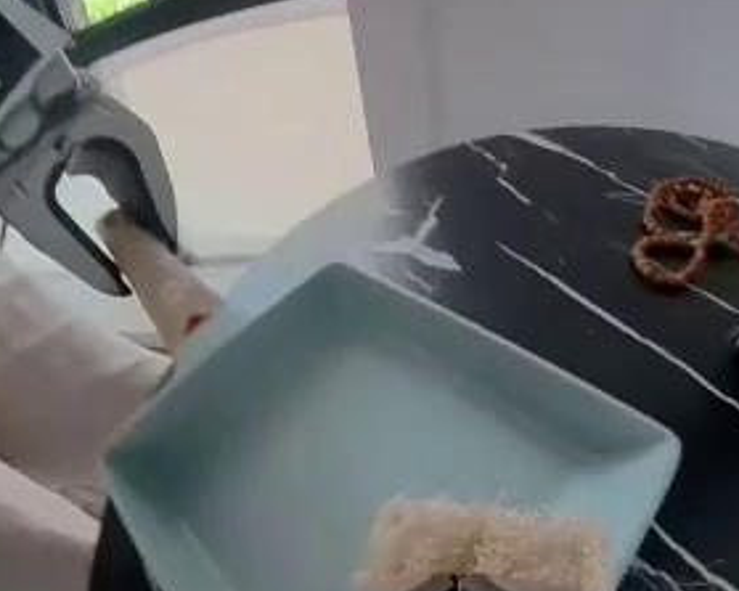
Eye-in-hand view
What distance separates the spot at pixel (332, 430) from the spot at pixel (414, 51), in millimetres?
approx 609 mm
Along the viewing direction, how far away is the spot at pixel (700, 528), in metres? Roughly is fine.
About 0.11 m.
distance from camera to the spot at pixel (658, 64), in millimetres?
Around 493 mm.
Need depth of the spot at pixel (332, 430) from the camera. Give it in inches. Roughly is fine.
About 7 in.
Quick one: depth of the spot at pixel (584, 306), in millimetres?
Depth: 218 mm.
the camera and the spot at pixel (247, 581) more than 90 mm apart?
Yes.
